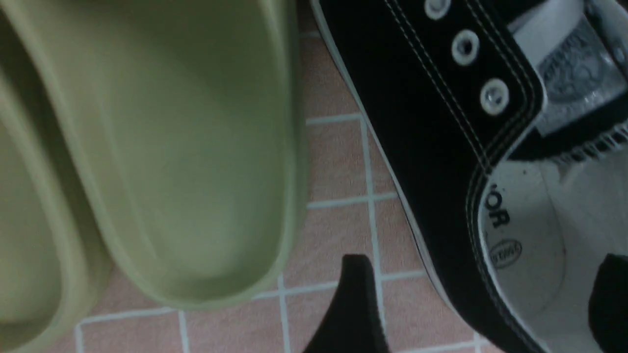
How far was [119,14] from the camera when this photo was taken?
0.18 meters

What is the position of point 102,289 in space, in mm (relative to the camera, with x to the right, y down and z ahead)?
(-97, 49, 202)

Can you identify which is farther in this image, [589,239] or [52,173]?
[589,239]

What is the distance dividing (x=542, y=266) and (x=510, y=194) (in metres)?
0.04

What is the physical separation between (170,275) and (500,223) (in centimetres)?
15.6

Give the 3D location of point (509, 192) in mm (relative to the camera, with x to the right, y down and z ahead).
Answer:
(94, 5, 217)

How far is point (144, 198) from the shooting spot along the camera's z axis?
0.19 meters

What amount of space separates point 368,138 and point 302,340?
0.342ft

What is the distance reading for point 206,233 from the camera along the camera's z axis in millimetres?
197

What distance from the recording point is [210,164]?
0.638 ft

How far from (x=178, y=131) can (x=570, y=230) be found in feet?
0.63

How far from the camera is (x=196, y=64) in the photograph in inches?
7.45

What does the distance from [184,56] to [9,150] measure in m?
0.08

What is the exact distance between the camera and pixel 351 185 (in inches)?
8.46

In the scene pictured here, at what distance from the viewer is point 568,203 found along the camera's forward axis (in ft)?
0.71

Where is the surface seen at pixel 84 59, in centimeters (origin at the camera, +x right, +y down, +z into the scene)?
(-8.9, -4.7, 17.2)

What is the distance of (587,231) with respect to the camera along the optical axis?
21.4 centimetres

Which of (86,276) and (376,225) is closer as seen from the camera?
(86,276)

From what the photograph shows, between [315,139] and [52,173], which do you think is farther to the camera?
[315,139]

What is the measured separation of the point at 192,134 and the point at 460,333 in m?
0.16

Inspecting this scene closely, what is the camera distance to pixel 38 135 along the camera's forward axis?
169mm
